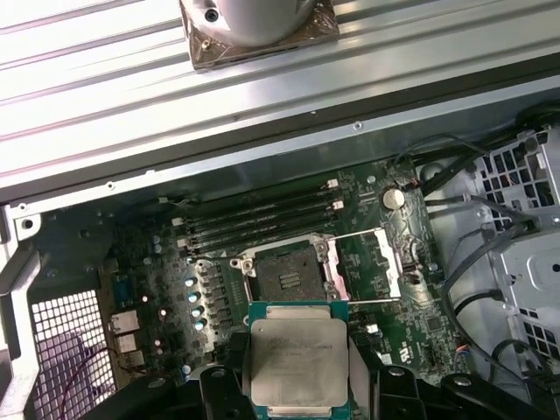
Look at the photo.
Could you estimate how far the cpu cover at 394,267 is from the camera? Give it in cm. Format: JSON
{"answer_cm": 28.1}

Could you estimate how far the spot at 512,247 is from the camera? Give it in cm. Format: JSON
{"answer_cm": 24.6}

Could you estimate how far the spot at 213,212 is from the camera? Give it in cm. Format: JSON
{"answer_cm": 33.4}

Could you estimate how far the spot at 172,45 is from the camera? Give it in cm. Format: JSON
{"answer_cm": 37.4}

